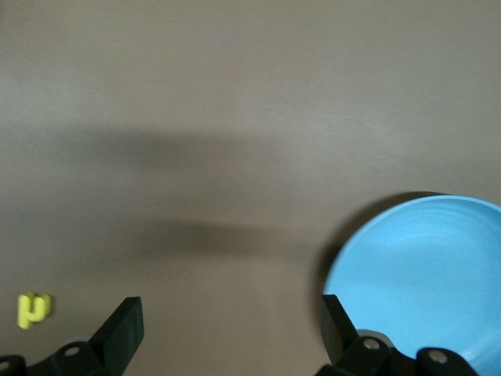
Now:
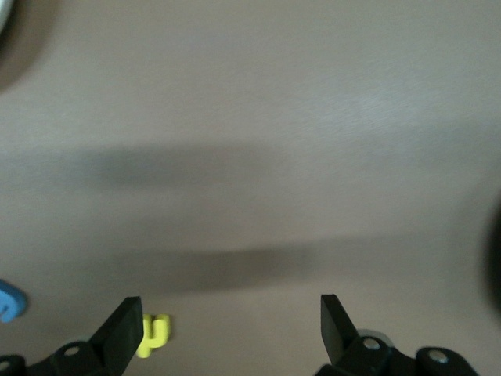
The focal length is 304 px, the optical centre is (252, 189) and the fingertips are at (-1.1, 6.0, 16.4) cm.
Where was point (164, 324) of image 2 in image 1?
[43, 302]
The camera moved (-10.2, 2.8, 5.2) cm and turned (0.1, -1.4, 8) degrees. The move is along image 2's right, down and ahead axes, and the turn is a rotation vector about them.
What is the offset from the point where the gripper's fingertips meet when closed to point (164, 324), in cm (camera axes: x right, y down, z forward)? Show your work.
In image 1: (43, 302)
Lens distortion: small
Without the rotation = (43, 302) rotated by (-0.1, 1.4, -8) degrees = (71, 328)
Parallax in x = 71 - 164 = -93 px
Pixels from centre = 71 - 252 = -181 px
Depth = (focal length * move right - pixels from centre * move ahead) / parallax = (304 * (-10.2) - (-181) * 5.2) / (-93) = (-3100.8 - (-941.2)) / (-93) = -2159.6 / (-93) = 23.2 cm
Right of the camera = (x - centre x) * depth / focal length = (164 - 252) * 23.2 / 304 = -6.7 cm
Down from the camera = (y - centre y) * depth / focal length = (324 - 189) * 23.2 / 304 = 10.3 cm
From the fingertips = (right, down, depth) - fingertips = (-6.7, 10.3, 23.2) - (-1.1, 6.0, 16.4) = (-5.6, 4.3, 6.8) cm
Between the fingers? no
